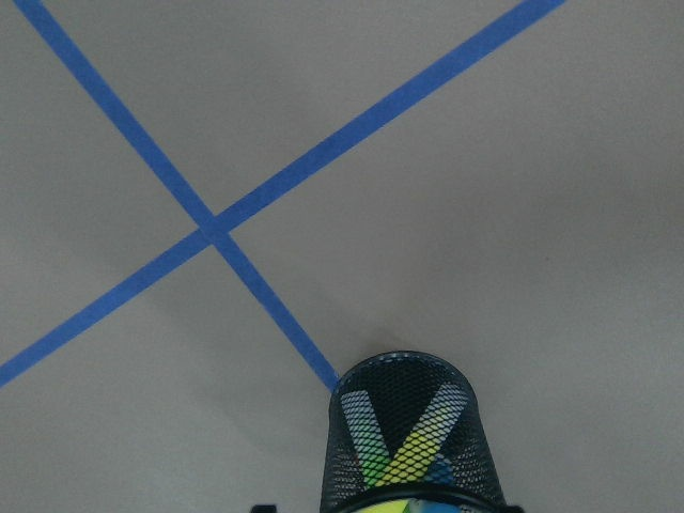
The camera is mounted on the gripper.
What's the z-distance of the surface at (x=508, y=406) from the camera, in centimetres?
It's 27.0cm away.

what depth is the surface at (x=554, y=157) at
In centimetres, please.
22.2cm, roughly.

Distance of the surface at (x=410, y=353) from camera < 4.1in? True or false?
false

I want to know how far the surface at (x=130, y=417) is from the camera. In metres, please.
Around 0.287m.

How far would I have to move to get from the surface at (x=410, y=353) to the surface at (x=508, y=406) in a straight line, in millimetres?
Estimated: 64mm.

